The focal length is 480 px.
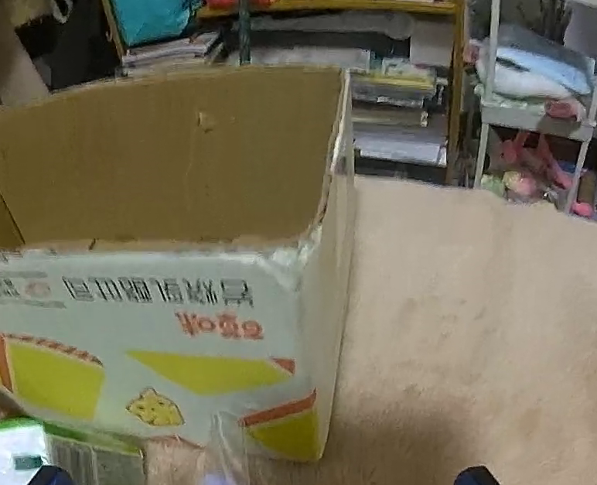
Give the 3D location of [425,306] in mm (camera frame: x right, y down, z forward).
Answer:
(68, 33, 248)

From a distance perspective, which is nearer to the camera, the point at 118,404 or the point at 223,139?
the point at 118,404

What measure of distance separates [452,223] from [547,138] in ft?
2.905

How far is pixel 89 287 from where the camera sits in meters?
0.126

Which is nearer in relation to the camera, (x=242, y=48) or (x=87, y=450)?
(x=87, y=450)

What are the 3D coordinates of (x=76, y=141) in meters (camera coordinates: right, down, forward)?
(-0.129, -0.065, 0.261)

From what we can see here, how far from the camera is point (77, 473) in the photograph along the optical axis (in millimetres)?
129

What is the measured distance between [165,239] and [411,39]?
0.771 meters

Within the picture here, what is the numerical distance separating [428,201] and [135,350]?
0.237m

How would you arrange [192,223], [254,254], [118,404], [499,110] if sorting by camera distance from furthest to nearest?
[499,110]
[192,223]
[118,404]
[254,254]

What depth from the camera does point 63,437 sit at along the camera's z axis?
0.128 metres

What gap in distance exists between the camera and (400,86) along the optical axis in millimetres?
885

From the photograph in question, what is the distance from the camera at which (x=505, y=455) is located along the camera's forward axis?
179mm

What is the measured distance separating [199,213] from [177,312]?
16.1cm

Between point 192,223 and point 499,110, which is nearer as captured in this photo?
point 192,223

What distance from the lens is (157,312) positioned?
0.129m

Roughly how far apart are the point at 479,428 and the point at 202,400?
4.85 inches

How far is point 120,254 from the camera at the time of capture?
0.388ft

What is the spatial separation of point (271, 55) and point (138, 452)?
34.79 inches

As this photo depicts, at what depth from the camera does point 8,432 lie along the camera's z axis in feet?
0.395

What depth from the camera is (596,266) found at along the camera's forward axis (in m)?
0.265

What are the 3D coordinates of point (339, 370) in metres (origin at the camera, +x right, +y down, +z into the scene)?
(0.020, 0.060, 0.220)

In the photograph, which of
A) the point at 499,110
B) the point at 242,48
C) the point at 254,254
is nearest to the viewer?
the point at 254,254
